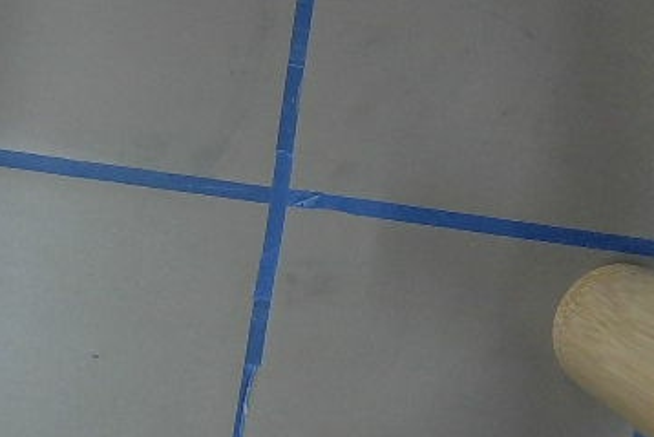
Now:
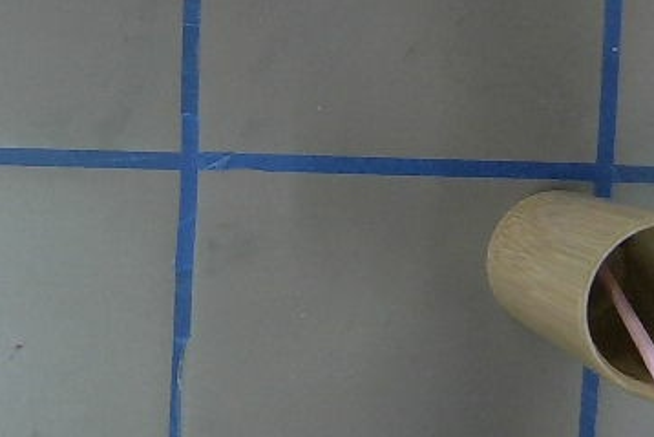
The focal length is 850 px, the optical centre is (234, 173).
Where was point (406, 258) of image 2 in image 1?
[476, 312]
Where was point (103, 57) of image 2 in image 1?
[208, 88]
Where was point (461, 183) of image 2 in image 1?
[537, 246]
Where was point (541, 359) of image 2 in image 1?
[594, 422]
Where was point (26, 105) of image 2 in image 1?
[129, 125]
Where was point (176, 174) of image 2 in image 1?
[265, 208]
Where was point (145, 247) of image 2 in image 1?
[227, 274]
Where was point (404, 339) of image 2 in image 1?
[465, 389]
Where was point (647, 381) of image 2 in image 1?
out of view
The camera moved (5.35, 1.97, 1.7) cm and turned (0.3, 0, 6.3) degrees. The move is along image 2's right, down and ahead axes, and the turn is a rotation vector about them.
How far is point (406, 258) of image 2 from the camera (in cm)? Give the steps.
Match in image 1: (476, 312)
Lens distortion: small
With the camera's turn undone = (476, 312) rotated by (-0.3, 0, -6.3) degrees = (490, 289)
Parallax in x = 490 - 406 = 84 px
Pixels from centre = 490 - 234 = 256 px
Depth = (focal length × move right - pixels from centre × move ahead) / parallax = (850 × 5.35 - 256 × 1.7) / 84 = (4547.5 - 435.2) / 84 = 4112.3 / 84 = 49.0 cm
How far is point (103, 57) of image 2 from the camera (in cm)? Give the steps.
Match in image 1: (208, 88)
Lens distortion: small
With the camera's turn undone = (208, 88) rotated by (-0.3, 0, -6.3) degrees = (199, 96)
Parallax in x = 199 - 103 = 96 px
Pixels from centre = 199 - 234 = -35 px
Depth = (focal length × move right - pixels from centre × move ahead) / parallax = (850 × 5.35 - (-35) × 1.7) / 96 = (4547.5 - (-59.5)) / 96 = 4607 / 96 = 48.0 cm
